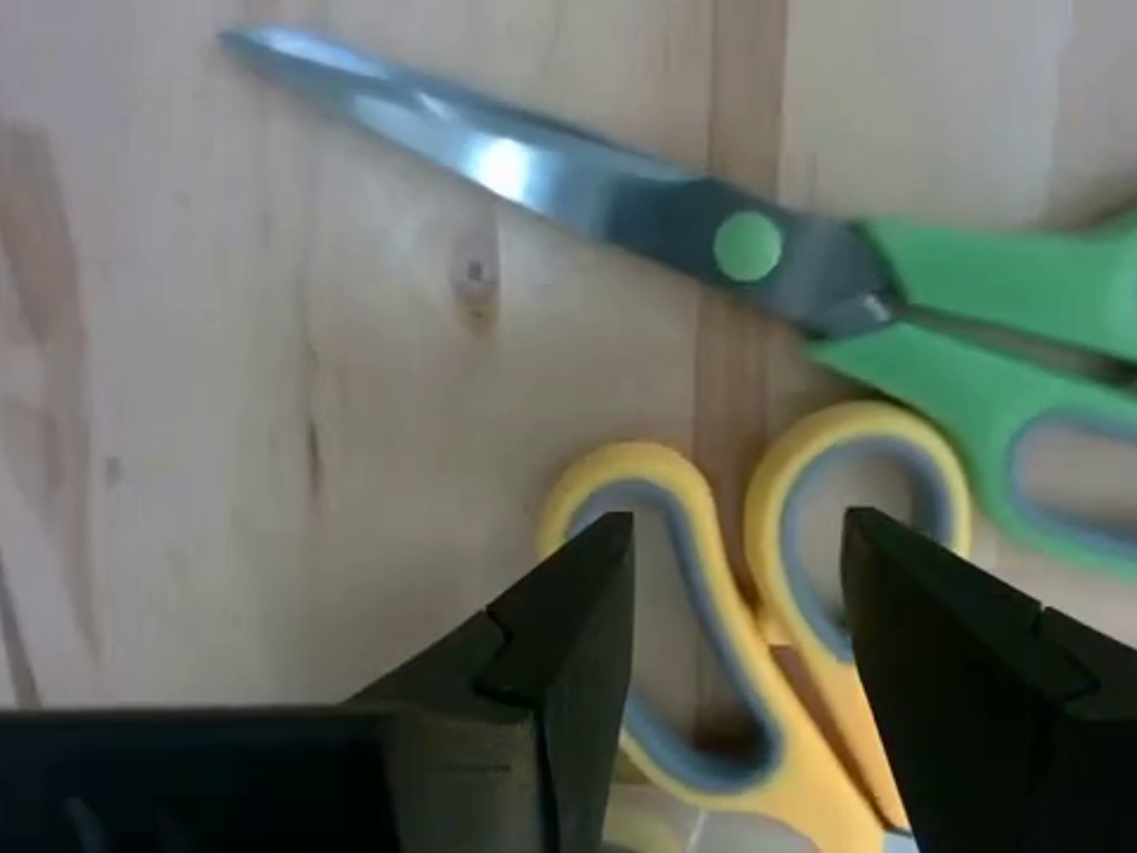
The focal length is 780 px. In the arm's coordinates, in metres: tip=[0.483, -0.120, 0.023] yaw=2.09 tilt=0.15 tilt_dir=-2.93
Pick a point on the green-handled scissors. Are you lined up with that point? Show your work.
Green-handled scissors: pixel (967, 309)
Spot straight below the gripper: (738, 503)
Error right in the image ~ 0.034 m
Error up in the image ~ 0.032 m
Image right, in the arm's axes = (cos(yaw), sin(yaw)) = (cos(2.09), sin(2.09)) = (-0.496, 0.868)
Image up, in the arm's axes = (-sin(yaw), cos(yaw)) = (-0.868, -0.496)
Move = error right * image right + error up * image up = 0.034 * (-0.496, 0.868) + 0.032 * (-0.868, -0.496) = (-0.045, 0.014) m
New position = tip + move = (0.483, -0.120) + (-0.045, 0.014) = (0.438, -0.106) m
Length of the move = sqrt((-0.045)**2 + 0.014**2) = 0.047 m
Lined up (within 0.02 m)? 0.047 >= 0.02, so no
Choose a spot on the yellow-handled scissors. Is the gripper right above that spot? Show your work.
Yellow-handled scissors: pixel (742, 621)
Spot straight below the gripper: (738, 503)
Error right in the image ~ 0.001 m
Error up in the image ~ -0.021 m
Image right, in the arm's axes = (cos(yaw), sin(yaw)) = (cos(2.09), sin(2.09)) = (-0.496, 0.868)
Image up, in the arm's axes = (-sin(yaw), cos(yaw)) = (-0.868, -0.496)
Move = error right * image right + error up * image up = 0.001 * (-0.496, 0.868) + (-0.021) * (-0.868, -0.496) = (0.018, 0.011) m
New position = tip + move = (0.483, -0.120) + (0.018, 0.011) = (0.501, -0.109) m
Length of the move = sqrt(0.018**2 + 0.011**2) = 0.021 m
Lined up (within 0.02 m)? 0.021 >= 0.02, so no
